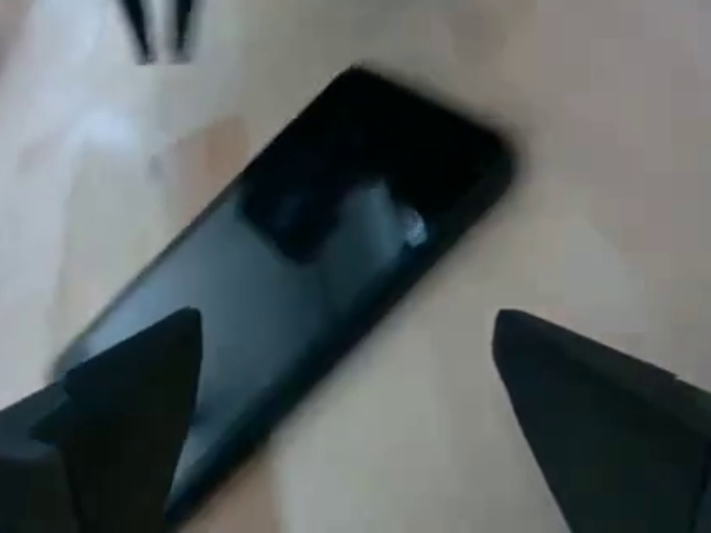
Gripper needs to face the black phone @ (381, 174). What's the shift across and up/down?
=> 0.5 inches to the right and 0.7 inches up
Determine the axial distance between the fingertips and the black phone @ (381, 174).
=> Roughly 2.6 inches
